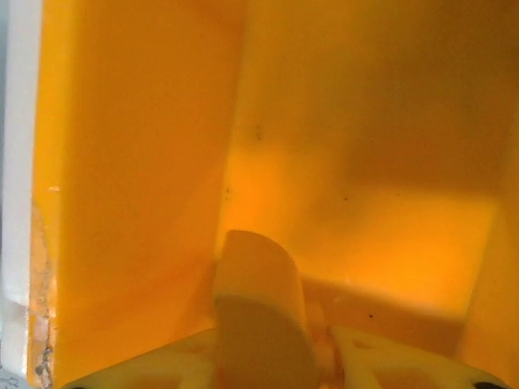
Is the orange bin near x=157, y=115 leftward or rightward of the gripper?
left

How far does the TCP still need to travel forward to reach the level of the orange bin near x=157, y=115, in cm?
3.6

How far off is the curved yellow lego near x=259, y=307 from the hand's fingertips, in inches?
1.1

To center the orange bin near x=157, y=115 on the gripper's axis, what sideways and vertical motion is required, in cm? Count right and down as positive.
-3.4, -4.9

